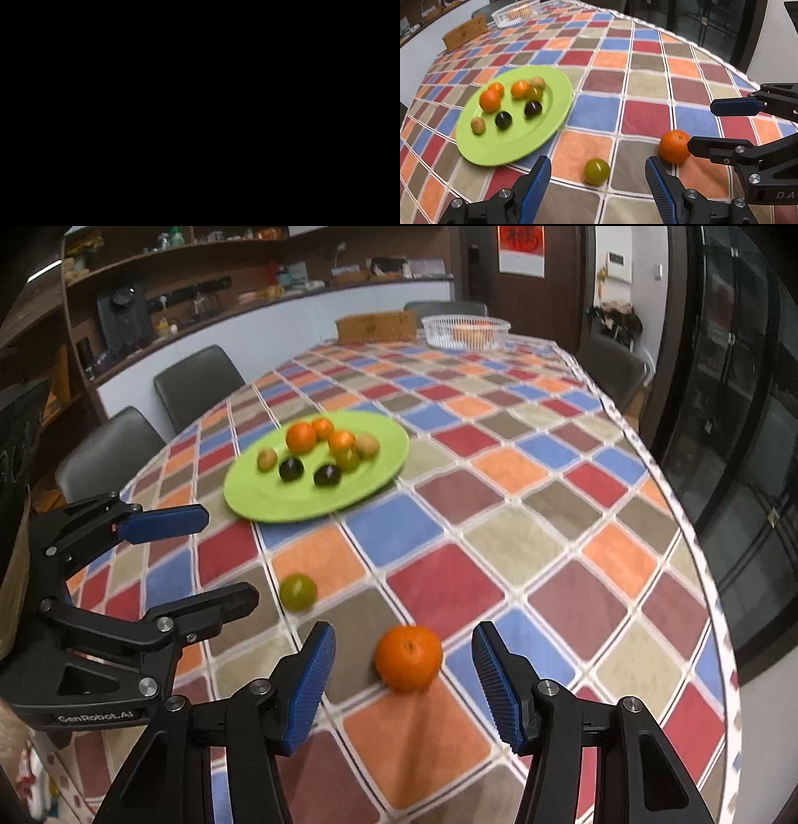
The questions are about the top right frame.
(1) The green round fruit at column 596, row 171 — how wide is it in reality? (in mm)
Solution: 27
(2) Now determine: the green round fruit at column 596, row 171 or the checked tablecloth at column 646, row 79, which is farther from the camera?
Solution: checked tablecloth
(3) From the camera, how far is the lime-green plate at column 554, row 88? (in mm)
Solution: 288
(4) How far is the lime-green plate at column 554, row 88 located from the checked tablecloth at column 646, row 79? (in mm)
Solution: 162
